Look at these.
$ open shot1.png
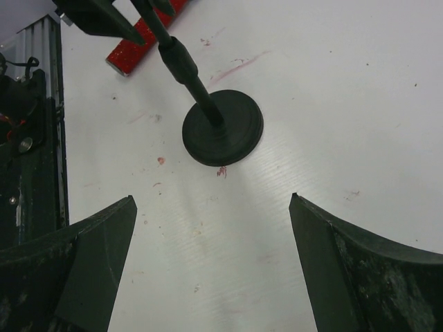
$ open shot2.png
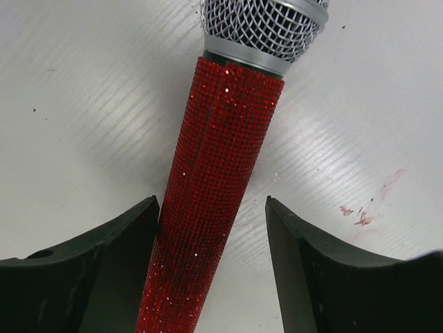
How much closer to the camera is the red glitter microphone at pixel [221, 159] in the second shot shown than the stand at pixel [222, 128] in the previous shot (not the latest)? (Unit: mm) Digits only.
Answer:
233
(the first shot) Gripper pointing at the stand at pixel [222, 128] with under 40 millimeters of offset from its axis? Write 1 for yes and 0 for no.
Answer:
0
